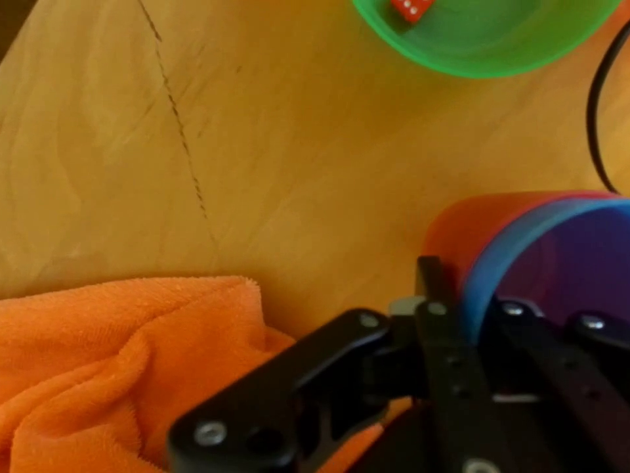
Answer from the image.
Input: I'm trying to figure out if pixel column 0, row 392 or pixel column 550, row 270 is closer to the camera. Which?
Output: Pixel column 550, row 270 is closest.
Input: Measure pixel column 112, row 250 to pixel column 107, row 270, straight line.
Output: It's about 11 millimeters.
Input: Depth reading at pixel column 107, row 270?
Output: Looks like 265 millimeters.
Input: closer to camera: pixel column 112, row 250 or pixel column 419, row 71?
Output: That's pixel column 419, row 71.
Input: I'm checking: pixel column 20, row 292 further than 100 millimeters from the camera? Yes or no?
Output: yes
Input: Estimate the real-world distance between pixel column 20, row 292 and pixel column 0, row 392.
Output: Close to 59 millimeters.
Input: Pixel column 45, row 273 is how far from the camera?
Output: 269 millimeters, roughly.
